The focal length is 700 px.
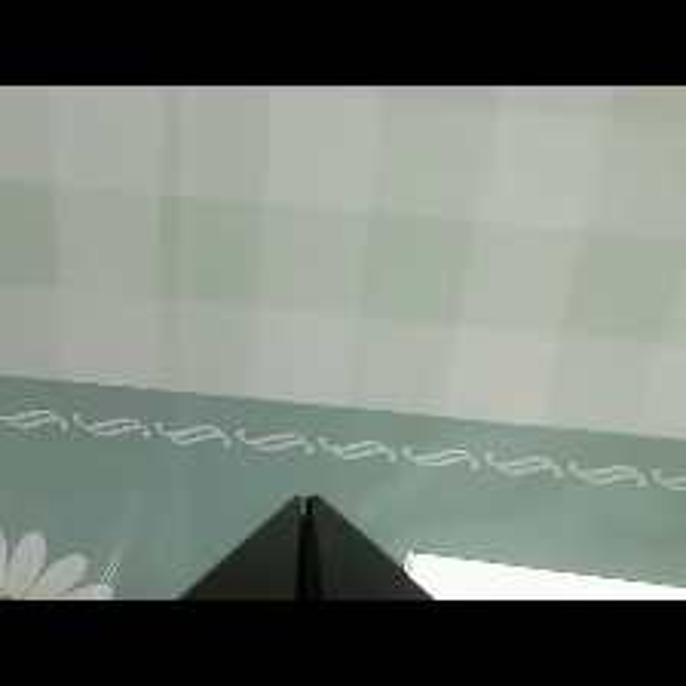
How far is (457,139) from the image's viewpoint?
0.270m

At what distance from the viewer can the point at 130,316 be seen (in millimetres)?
301

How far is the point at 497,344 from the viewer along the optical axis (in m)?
0.300

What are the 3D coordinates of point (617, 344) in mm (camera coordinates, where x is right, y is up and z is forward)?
(136, 16, 299)

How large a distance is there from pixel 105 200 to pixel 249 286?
67mm

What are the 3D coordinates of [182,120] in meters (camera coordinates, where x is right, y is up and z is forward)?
(-0.045, 0.100, 0.270)

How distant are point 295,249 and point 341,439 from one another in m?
0.089

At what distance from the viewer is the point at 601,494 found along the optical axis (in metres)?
0.325

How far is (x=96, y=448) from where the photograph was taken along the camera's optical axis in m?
0.326

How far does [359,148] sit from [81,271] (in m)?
0.125

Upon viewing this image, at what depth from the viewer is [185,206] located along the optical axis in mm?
283

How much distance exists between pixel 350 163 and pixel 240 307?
74mm

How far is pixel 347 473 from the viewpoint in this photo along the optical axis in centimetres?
32.6

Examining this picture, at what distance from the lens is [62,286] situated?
29.7cm

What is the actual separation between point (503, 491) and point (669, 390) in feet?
0.273

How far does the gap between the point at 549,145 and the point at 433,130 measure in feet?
0.147

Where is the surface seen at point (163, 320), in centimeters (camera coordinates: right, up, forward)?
(-5.8, 2.6, 30.1)

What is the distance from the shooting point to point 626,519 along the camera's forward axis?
32.8 centimetres
